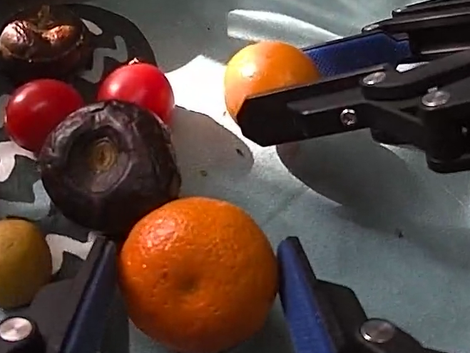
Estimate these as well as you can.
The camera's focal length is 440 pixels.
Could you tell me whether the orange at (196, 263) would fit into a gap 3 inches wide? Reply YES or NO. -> YES
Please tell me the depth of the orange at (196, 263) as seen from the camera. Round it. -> Approximately 4 inches
